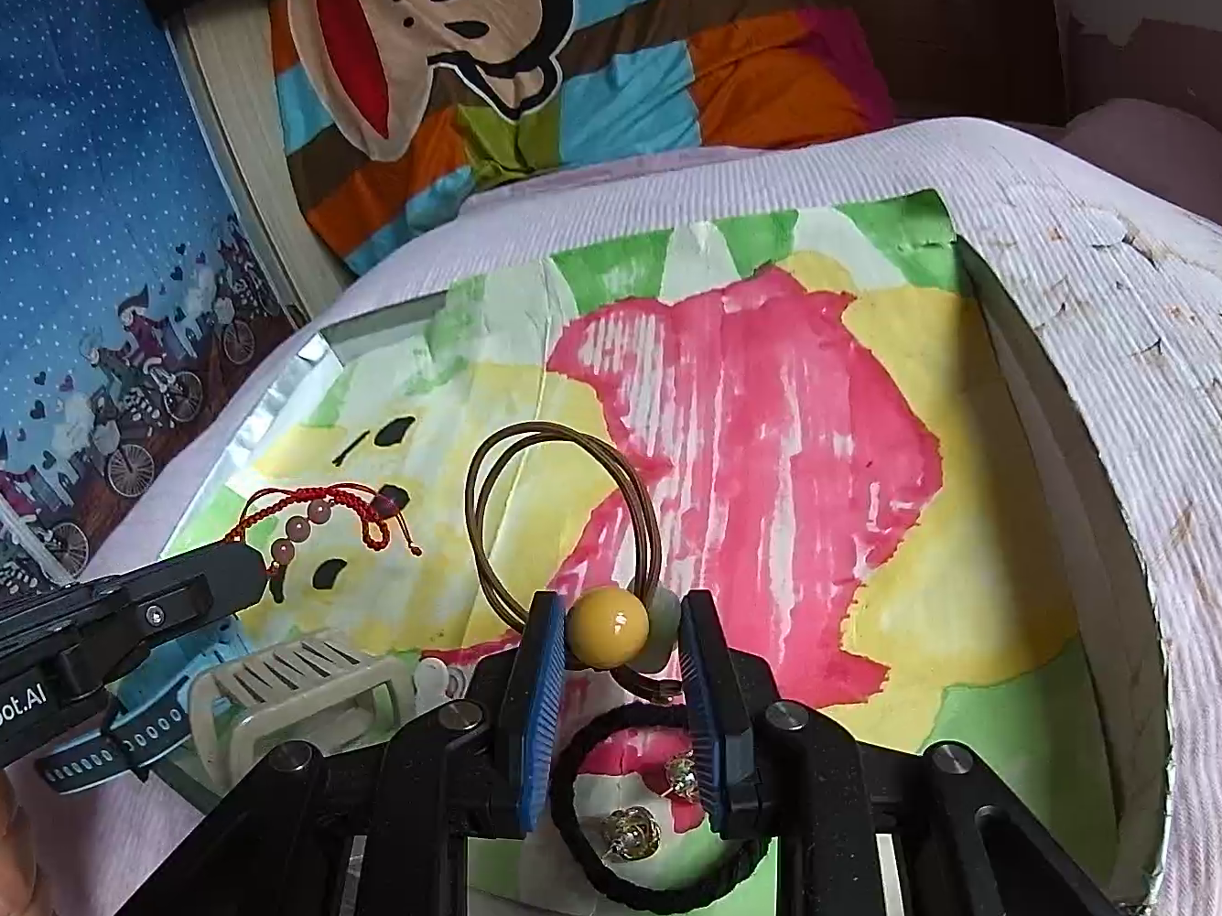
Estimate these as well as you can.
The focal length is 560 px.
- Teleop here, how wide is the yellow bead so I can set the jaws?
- About 18 mm
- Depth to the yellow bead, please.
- About 111 mm
